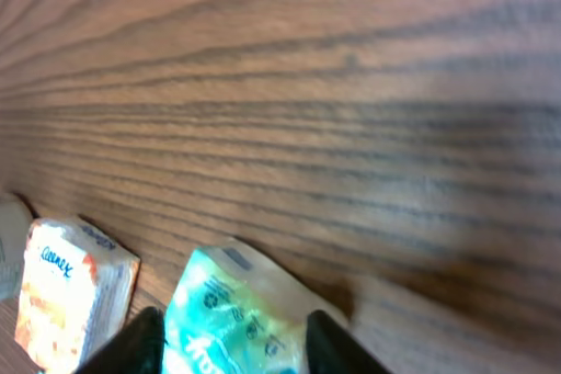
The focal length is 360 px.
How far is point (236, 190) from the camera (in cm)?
13.9
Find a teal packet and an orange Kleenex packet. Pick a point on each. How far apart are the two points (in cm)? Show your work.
Teal packet: pixel (242, 306), depth ≈ 10.9 cm
Orange Kleenex packet: pixel (81, 269), depth ≈ 15.3 cm
Gap in the image plane ≈ 6.9 cm
Depth gap = 15.3 − 10.9 = 4.4 cm
Straight-line distance = √(gap in the image plane² + depth gap²) = √(6.9² + 4.4²) = 8.2 cm
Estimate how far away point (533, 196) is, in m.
0.09
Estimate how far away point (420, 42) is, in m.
0.10
